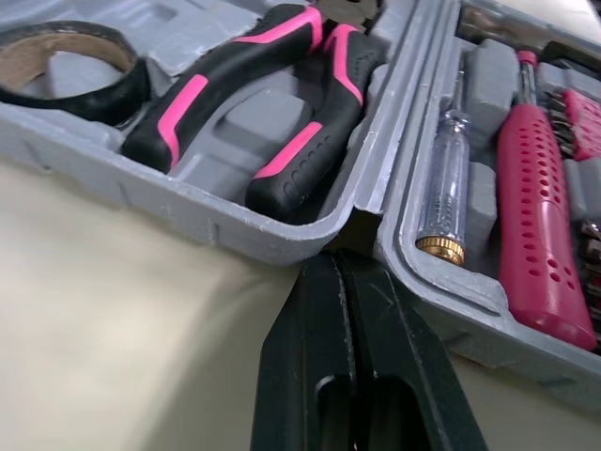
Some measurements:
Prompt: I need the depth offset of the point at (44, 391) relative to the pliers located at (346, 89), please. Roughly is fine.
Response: -4 centimeters.

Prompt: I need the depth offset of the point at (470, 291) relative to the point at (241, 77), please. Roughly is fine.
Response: -3 centimeters.

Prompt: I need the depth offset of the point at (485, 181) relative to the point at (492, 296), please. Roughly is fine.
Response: 3 centimeters.

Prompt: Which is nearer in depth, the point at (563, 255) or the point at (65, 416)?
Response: The point at (65, 416).

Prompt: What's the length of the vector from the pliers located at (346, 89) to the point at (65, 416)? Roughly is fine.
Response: 11 centimeters.

